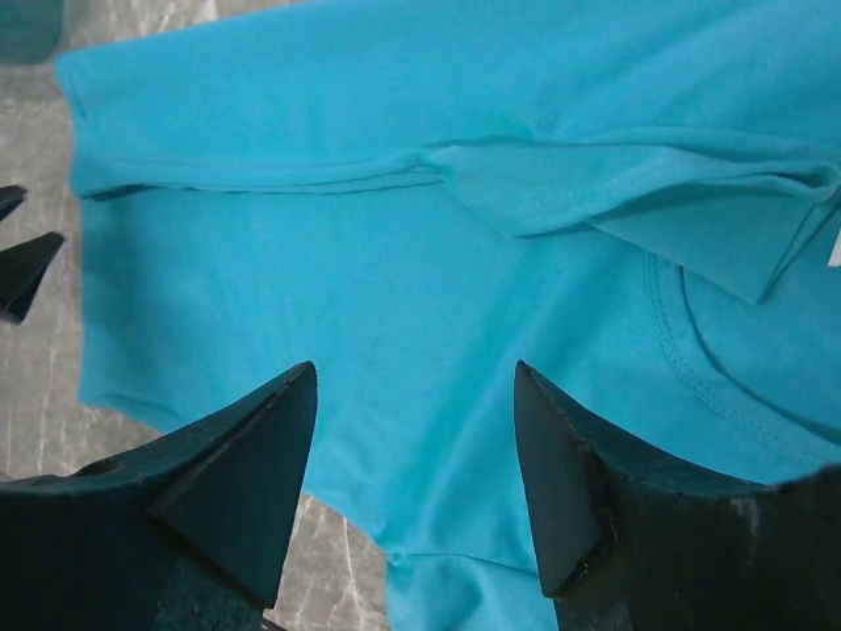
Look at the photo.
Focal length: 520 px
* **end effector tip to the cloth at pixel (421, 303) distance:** 141 millimetres.
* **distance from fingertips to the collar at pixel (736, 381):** 148 millimetres.
